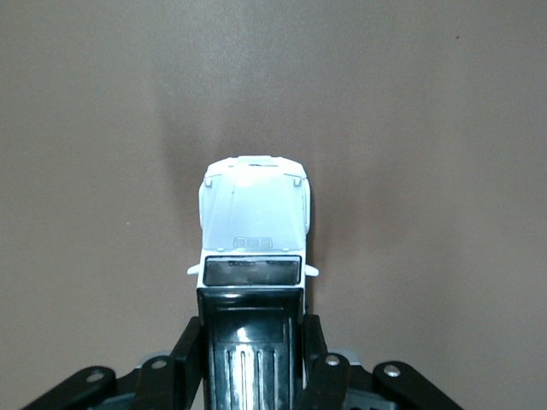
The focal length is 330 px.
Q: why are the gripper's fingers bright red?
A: they're black, not red
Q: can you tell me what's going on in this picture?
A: a toy car with a white body and black roof sits between two black gripper fingers over a plain greyish-brown surface.
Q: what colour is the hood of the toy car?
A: white
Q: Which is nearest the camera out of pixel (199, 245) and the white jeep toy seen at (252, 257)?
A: the white jeep toy seen at (252, 257)
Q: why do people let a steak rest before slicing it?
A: resting helps the meat hold on to its juices when you cut it.
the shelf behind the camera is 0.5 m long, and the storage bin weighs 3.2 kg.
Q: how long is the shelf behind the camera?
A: the shelf is 0.5 m long.
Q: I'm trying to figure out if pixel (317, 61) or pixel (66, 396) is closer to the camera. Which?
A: pixel (66, 396)
